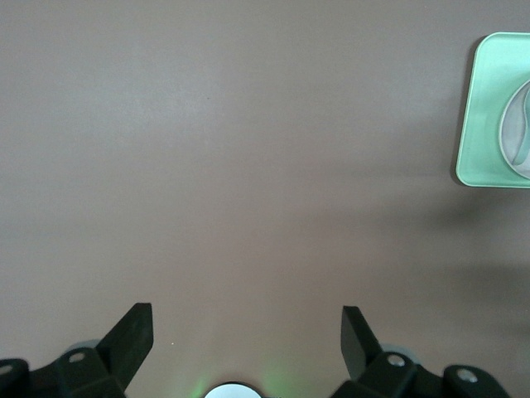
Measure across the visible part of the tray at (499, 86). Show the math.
Actual size ~ 26.6 cm
Edge pixels: (493, 34), (493, 186)
Size in pixels = 186 - 34 = 152 px
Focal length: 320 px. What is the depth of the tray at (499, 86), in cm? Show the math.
Depth = focal length * actual size / size in pixels = 320 * 26.6 / 152 = 56.0 cm
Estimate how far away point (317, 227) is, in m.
0.627
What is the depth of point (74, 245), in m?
0.637
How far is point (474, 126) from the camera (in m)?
0.582
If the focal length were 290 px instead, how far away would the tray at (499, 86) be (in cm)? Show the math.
Depth = focal length * actual size / size in pixels = 290 * 26.6 / 152 = 50.8 cm
